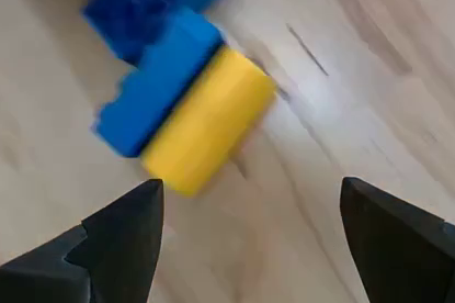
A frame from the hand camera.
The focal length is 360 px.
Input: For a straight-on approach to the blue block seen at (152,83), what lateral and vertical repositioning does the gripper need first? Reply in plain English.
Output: Go 1.4 in to the left and 1.0 in up.
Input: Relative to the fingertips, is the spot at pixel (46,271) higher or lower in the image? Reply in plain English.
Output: In the image, the spot at pixel (46,271) appears lower than the fingertips.
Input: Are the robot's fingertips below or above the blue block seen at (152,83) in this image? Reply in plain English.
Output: In the image, the robot's fingertips are below the blue block seen at (152,83).
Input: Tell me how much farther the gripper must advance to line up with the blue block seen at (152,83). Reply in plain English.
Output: 1.8 in forward.
